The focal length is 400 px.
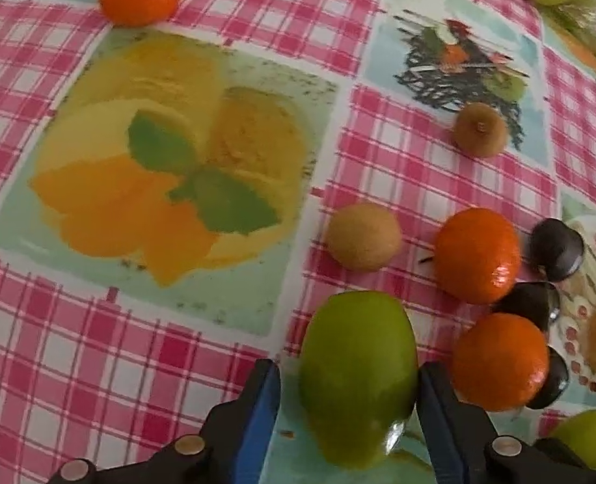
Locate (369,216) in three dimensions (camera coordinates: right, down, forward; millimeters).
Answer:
(23, -8, 128)

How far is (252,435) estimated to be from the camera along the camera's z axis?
82mm

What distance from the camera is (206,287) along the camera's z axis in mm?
130

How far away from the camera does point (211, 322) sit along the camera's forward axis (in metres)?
0.127

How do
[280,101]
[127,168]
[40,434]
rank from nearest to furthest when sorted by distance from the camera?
[40,434] → [127,168] → [280,101]

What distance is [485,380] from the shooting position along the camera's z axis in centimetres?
11.6

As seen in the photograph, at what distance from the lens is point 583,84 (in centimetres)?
22.3

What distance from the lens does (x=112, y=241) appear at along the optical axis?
12.7 centimetres

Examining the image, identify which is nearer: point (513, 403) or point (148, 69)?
point (513, 403)

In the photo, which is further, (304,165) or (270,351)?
(304,165)

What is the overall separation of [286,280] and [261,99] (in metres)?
0.075

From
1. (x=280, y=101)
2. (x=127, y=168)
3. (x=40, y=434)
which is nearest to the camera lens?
(x=40, y=434)

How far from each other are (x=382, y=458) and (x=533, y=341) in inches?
2.56

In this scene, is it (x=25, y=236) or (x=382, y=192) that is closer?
(x=25, y=236)

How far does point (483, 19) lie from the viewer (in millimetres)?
211

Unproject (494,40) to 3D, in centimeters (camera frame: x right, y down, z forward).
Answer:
(12.0, -13.1, 20.8)

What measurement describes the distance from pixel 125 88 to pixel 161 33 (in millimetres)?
34

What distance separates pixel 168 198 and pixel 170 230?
1.2 centimetres

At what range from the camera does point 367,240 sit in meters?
0.127

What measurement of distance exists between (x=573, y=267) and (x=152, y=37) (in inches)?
8.46

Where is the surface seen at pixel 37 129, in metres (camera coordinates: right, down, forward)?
(-0.106, -0.046, 0.132)

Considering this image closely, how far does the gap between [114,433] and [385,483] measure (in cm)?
9.5

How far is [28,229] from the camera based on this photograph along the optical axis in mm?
121
